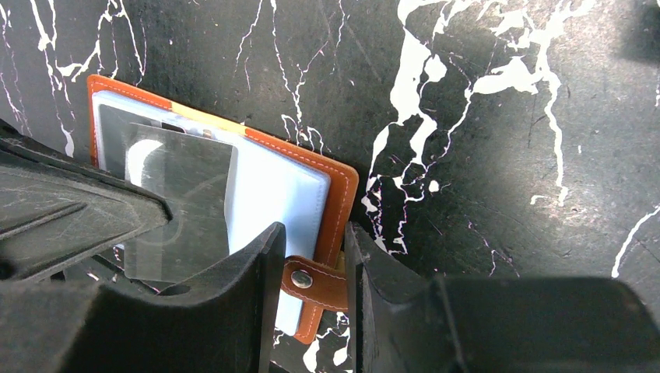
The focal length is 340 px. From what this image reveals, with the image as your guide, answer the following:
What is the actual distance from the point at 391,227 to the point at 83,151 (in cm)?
19.7

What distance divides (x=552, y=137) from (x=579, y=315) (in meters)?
0.098

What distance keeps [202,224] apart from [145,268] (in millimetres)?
46

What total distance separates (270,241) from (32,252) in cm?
12.1

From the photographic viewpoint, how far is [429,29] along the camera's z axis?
11.4 centimetres

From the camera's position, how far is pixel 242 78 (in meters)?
0.149

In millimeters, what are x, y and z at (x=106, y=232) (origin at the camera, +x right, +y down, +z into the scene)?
(-109, 21, 162)

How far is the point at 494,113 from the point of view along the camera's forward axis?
11.5 centimetres

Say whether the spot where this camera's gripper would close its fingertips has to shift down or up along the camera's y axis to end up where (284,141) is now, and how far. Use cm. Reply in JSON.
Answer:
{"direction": "up", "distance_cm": 3.9}

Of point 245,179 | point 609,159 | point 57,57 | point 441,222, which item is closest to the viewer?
point 609,159

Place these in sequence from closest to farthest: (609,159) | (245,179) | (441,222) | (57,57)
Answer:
1. (609,159)
2. (441,222)
3. (245,179)
4. (57,57)

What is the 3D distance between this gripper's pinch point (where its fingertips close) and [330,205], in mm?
14

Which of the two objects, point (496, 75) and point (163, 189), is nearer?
point (496, 75)

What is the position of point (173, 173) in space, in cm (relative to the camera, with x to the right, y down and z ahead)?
(-7.6, -0.8, 16.3)

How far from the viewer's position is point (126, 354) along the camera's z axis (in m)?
0.041

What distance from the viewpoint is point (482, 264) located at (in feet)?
0.441

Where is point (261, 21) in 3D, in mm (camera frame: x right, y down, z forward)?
(-28, -69, 136)

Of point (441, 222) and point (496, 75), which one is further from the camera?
point (441, 222)

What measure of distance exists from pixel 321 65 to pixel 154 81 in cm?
9.2

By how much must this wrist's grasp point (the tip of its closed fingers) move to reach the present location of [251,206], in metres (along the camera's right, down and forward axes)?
(-0.030, -0.010, 0.009)

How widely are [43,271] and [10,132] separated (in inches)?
2.73

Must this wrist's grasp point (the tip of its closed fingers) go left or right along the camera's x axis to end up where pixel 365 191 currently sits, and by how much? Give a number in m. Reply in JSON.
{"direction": "right", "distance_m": 0.023}

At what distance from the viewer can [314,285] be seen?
14.8cm

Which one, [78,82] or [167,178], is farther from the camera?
[78,82]

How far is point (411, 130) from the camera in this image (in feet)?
0.419

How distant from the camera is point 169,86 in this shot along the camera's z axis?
166 mm

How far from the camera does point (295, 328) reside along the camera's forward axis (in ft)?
0.580
